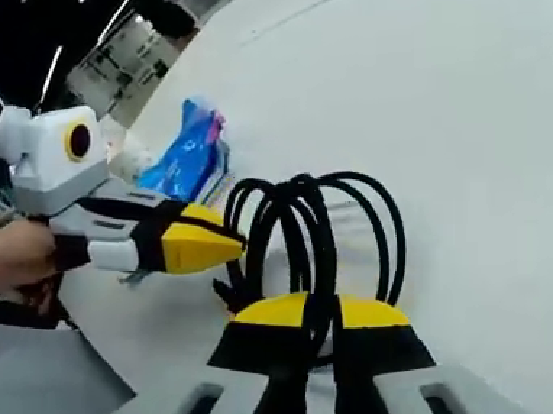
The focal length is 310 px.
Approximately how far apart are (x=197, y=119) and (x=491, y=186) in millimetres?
292

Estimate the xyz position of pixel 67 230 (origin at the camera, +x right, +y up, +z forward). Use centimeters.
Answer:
(-13.1, -2.0, 15.9)

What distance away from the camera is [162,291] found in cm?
28.1

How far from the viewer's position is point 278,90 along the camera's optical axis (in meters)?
0.327

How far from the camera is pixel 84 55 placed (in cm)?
421.6

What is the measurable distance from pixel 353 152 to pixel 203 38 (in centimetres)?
87.1

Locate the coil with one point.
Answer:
(313, 242)

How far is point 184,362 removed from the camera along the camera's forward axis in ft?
0.710

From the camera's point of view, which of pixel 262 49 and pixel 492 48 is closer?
pixel 492 48

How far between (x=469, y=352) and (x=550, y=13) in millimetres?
251

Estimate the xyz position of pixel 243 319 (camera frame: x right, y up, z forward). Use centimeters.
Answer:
(-1.1, -3.5, 9.0)

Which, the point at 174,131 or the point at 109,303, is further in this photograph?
the point at 174,131

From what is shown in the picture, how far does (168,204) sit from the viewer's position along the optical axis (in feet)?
0.665

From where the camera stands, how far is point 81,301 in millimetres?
444

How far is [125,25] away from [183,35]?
2082mm

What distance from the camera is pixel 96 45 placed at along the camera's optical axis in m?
4.231

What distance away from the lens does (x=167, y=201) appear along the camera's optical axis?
20.6 centimetres

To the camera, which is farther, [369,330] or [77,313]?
[77,313]
